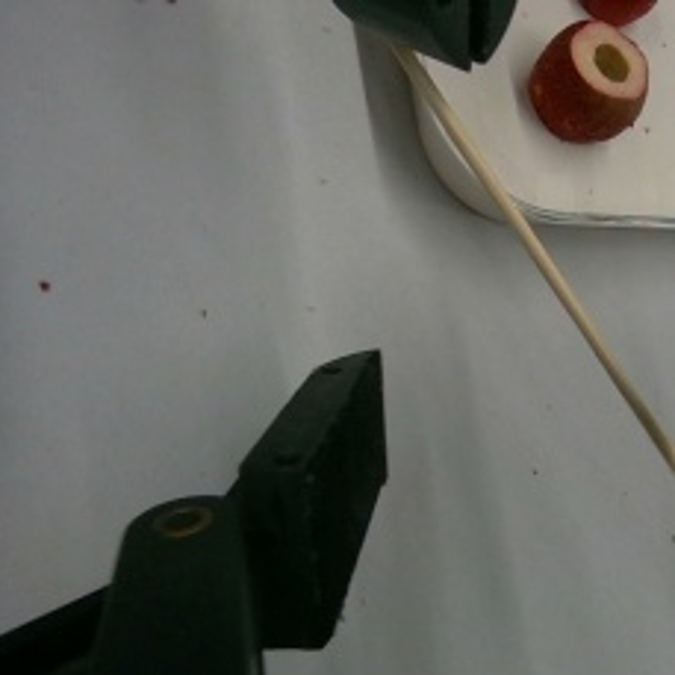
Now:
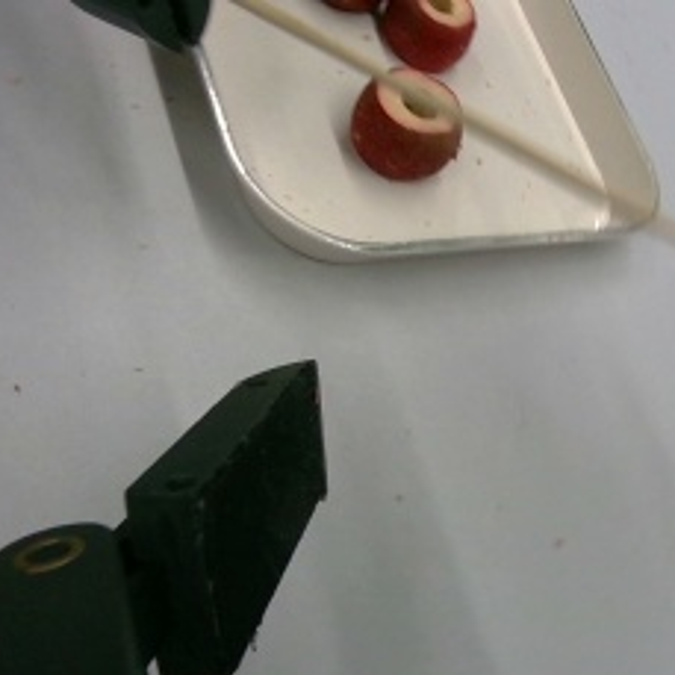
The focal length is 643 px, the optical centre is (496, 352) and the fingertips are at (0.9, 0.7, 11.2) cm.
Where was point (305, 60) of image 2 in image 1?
out of view
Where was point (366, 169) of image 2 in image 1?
[540, 126]
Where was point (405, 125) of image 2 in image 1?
[594, 86]
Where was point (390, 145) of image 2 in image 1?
[573, 105]
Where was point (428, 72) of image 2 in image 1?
[614, 26]
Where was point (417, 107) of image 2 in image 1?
[607, 67]
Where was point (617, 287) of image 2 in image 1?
out of view
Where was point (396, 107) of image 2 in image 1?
[587, 65]
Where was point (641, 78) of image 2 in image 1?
out of view
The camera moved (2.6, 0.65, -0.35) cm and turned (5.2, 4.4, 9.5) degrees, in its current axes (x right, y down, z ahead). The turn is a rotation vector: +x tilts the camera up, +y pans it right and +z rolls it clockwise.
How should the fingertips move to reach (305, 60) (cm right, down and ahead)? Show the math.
Same point in image 1: out of view, so can't triangulate
Depth by eye ≈ 18.7 cm
Right of the camera = (x - centre x) * depth / focal length = (305 - 496) * 18.7 / 643 = -5.6 cm
Down from the camera = (y - centre y) * depth / focal length = (60 - 352) * 18.7 / 643 = -8.5 cm
Offset = (right, down, depth) - fingertips = (-5.6, -8.5, 18.7) - (0.9, 0.7, 11.2) = (-6.5, -9.2, 7.5) cm
Would the fingertips close on that exact spot? no
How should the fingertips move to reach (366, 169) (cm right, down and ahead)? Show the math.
Same point in image 1: (540, 126)
Lens distortion: small
Corrected for the turn = (540, 126) rotated by (-5.2, -4.4, -9.5) degrees = (458, 190)
Parallax in x = 458 - 366 = 92 px
Pixels from centre = 458 - 496 = -38 px
Depth = (focal length * move right - pixels from centre * move ahead) / parallax = (643 * 2.6 - (-38) * (-0.35)) / 92 = (1671.8 - 13.3) / 92 = 1658.5 / 92 = 18.0 cm
Right of the camera = (x - centre x) * depth / focal length = (366 - 496) * 18.0 / 643 = -3.6 cm
Down from the camera = (y - centre y) * depth / focal length = (169 - 352) * 18.0 / 643 = -5.1 cm
Offset = (right, down, depth) - fingertips = (-3.6, -5.1, 18.0) - (0.9, 0.7, 11.2) = (-4.5, -5.8, 6.8) cm
Would the fingertips close on that exact spot? no
